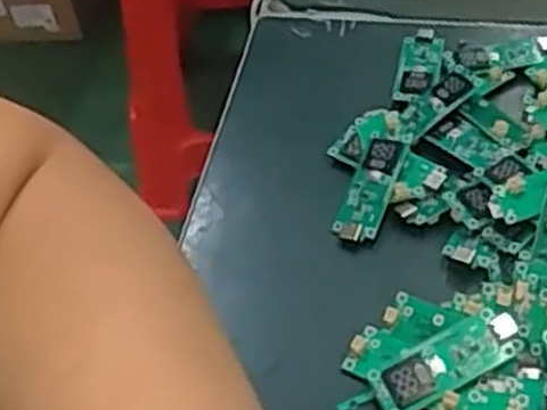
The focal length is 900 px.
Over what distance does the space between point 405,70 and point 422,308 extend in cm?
13.0

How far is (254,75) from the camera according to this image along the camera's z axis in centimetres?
46.9

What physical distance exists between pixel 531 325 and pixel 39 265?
0.157 meters

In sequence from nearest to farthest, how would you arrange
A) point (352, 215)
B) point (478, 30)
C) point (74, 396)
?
1. point (74, 396)
2. point (352, 215)
3. point (478, 30)

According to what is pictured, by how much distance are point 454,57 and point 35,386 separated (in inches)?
9.45

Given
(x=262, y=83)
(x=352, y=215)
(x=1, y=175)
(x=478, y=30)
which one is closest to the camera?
(x=1, y=175)

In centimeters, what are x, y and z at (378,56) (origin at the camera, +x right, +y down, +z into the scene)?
(5.2, -7.3, 43.6)

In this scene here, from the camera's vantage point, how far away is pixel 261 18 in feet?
1.484

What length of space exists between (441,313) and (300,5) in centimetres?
20.5

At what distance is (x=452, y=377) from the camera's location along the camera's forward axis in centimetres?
29.5

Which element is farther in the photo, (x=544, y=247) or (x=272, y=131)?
(x=272, y=131)

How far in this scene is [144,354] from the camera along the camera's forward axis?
252mm

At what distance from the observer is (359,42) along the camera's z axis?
0.436 meters

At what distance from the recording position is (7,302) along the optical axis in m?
0.263

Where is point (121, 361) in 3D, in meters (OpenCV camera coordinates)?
(-0.040, 0.041, 0.248)

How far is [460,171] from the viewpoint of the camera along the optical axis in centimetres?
35.9

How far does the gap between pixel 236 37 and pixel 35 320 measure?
138.9 cm

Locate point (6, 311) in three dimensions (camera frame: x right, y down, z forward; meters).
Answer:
(-0.074, 0.029, 0.263)

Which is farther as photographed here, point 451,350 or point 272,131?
point 272,131

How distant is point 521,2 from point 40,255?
0.277 metres

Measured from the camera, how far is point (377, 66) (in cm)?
43.8

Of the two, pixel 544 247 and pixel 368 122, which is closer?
pixel 544 247

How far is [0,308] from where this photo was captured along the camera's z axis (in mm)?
264
